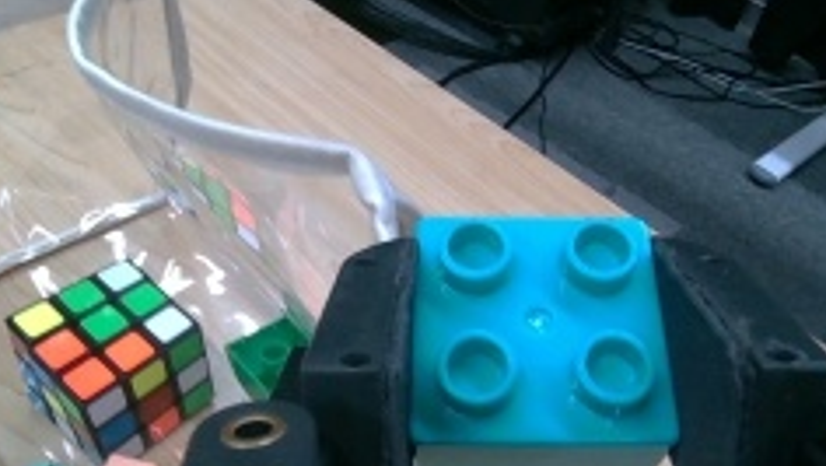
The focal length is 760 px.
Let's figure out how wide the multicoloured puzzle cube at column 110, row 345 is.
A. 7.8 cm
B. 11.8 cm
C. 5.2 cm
A
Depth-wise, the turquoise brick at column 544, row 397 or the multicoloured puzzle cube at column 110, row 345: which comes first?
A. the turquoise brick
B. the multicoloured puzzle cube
A
